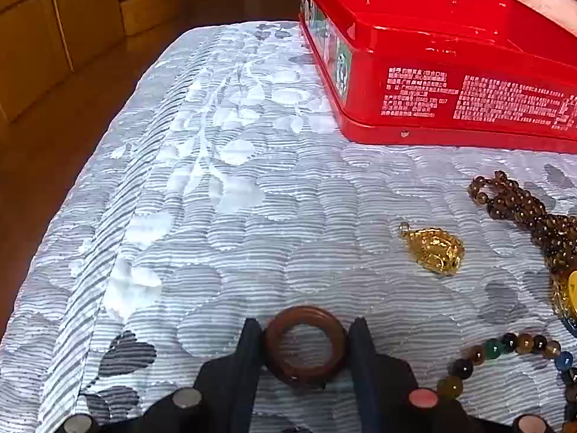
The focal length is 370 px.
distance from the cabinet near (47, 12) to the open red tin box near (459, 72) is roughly 151.7 centimeters
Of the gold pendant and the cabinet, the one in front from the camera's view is the gold pendant.
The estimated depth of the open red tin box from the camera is 16.3 centimeters.
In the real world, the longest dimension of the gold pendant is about 2.7 centimeters.
